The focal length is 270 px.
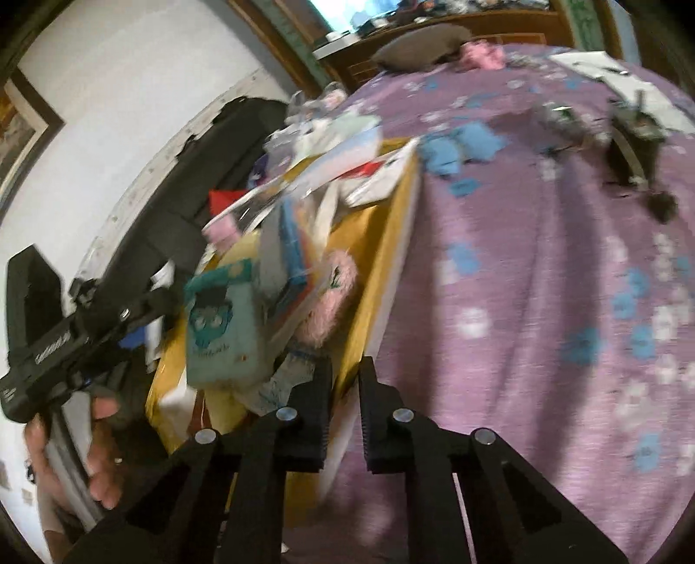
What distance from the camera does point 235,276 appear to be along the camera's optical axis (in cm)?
13.9

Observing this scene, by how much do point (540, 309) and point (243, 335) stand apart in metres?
0.157

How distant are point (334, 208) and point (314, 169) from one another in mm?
42

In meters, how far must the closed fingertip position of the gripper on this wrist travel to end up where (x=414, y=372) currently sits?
0.039

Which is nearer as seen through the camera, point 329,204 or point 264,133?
point 329,204

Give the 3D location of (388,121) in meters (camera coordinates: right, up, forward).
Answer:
(0.061, 0.237, 0.308)

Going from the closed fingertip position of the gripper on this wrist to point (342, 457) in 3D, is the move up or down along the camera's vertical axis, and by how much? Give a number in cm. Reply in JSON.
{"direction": "down", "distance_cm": 5.4}

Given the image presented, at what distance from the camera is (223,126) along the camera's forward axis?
1011mm

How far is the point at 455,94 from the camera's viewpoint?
0.275 m

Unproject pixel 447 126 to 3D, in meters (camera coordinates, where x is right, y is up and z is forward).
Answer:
(0.106, 0.172, 0.222)

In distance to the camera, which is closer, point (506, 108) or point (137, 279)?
point (506, 108)

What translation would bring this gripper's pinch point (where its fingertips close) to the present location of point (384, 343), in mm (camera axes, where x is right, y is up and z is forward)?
(23, 7, 30)

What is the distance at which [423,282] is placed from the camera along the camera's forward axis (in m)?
0.166

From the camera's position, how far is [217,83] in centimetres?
103.9

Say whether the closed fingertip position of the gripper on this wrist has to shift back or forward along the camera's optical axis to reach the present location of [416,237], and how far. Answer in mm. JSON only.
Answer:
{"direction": "forward", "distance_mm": 60}

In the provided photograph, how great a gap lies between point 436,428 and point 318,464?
36 mm

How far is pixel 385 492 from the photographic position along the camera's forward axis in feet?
0.354

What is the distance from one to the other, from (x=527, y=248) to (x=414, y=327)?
0.295 ft

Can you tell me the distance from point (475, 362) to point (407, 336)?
0.145ft

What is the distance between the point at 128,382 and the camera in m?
0.796

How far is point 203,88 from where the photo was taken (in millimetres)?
993

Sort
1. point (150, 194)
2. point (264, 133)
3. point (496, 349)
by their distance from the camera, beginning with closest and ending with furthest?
point (496, 349), point (150, 194), point (264, 133)

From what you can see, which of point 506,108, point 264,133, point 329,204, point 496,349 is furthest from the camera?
point 264,133

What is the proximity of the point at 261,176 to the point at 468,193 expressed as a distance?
3.431 feet

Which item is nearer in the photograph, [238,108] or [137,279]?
[137,279]

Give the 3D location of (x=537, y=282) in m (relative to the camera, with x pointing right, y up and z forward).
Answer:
(0.112, 0.007, 0.126)

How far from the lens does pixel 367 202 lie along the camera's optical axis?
0.162 metres
